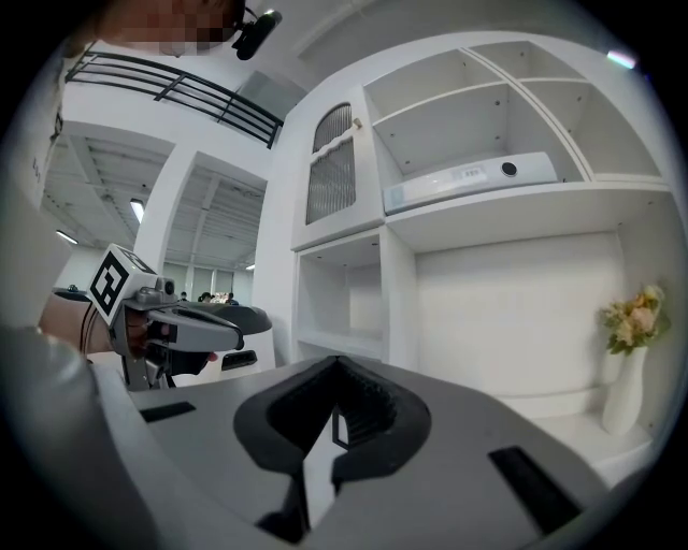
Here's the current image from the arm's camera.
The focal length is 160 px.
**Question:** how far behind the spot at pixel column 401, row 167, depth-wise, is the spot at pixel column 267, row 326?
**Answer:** 27.0 cm.

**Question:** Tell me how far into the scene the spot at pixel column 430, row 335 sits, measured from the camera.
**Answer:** 43.5 cm.

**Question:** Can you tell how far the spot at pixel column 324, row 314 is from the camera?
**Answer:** 52.7 cm.

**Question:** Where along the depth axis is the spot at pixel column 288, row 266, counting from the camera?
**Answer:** 93.6 cm.

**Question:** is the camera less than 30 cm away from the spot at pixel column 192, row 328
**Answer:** Yes.

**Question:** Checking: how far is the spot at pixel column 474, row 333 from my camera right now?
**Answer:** 35.7 cm.

